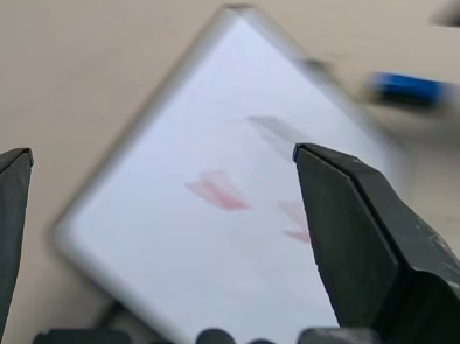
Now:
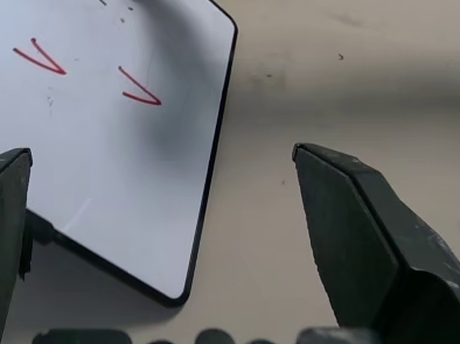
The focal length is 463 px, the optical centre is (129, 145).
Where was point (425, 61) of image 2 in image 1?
out of view
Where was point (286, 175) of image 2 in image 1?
out of view
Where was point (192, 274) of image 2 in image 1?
out of view
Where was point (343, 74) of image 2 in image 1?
out of view
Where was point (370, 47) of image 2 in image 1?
out of view
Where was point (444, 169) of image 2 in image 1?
out of view
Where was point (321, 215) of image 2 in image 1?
on the gripper
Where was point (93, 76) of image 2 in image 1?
[257, 213]
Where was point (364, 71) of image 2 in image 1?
out of view
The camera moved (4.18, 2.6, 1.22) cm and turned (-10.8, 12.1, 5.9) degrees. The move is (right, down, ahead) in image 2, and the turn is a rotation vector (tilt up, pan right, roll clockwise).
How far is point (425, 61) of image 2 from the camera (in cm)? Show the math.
Match in image 1: out of view, so can't triangulate
Estimated depth ≈ 39.8 cm
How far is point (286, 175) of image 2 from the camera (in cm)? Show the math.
Match in image 1: out of view, so can't triangulate
Estimated depth ≈ 32.2 cm
